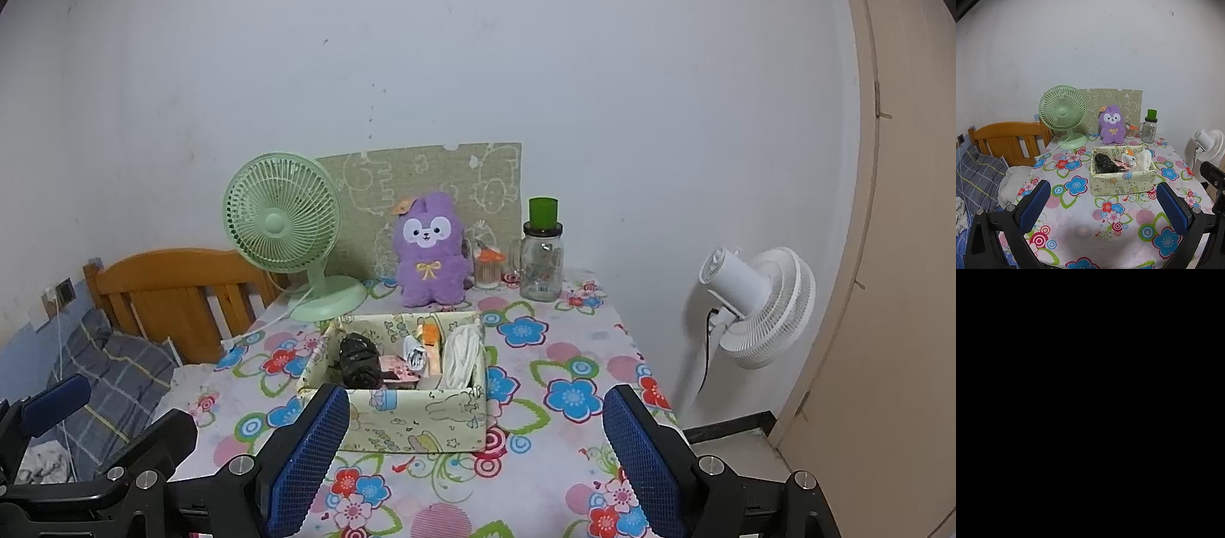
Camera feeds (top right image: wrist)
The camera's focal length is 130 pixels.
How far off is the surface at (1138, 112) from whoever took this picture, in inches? 29.3 inches
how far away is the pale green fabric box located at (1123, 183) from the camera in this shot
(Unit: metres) 0.338 metres
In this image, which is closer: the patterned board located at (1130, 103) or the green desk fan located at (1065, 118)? the green desk fan
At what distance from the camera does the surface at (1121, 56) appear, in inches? 24.2 inches
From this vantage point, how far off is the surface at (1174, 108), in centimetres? 70.6 centimetres
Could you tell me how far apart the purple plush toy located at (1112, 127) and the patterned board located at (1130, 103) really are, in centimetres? 20.6 centimetres
